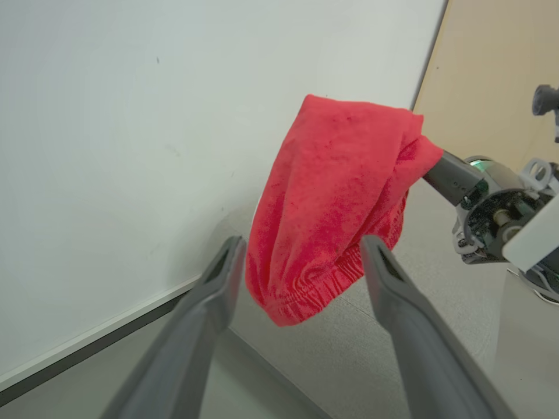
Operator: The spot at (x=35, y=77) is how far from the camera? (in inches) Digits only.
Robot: 14.8
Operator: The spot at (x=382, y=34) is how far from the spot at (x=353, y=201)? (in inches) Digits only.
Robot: 43.1
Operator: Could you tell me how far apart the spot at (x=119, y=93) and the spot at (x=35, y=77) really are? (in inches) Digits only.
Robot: 4.3
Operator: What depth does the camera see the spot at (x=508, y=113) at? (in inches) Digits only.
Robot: 41.7
